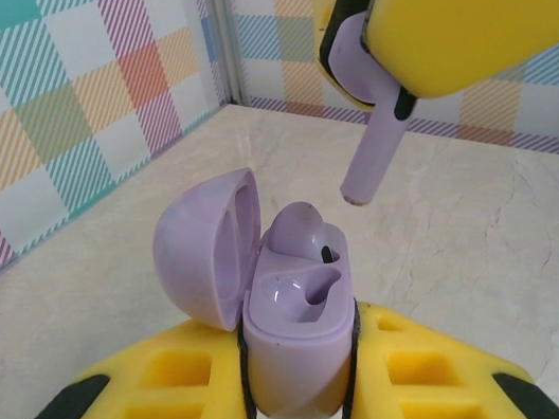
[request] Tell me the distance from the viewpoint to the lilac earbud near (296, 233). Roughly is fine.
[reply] The camera is 9 centimetres from the lilac earbud near (296, 233).
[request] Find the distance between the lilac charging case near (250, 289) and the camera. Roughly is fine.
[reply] Maybe 8 centimetres.
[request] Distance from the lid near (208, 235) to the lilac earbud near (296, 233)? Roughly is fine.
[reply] About 3 centimetres, straight-line.
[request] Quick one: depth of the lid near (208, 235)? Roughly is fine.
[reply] 7 centimetres.
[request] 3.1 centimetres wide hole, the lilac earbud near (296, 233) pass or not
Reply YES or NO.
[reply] YES.
